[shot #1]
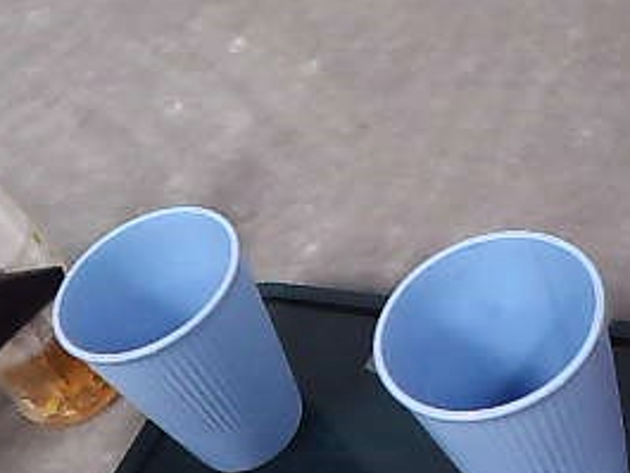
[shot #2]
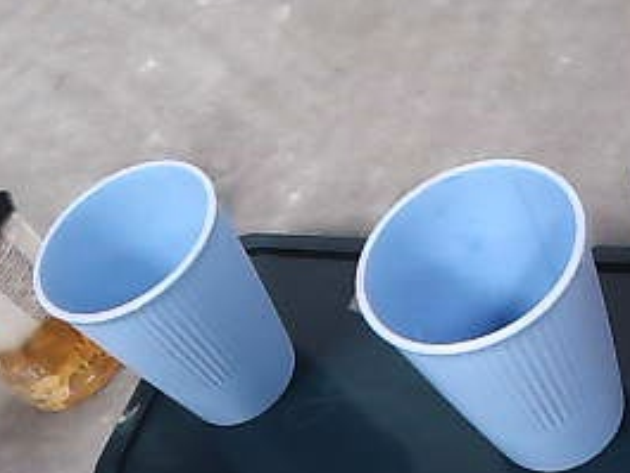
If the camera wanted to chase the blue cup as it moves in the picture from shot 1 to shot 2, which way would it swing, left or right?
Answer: Right
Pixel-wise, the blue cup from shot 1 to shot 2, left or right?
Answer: Right
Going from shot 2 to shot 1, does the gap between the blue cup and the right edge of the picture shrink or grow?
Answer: Grow
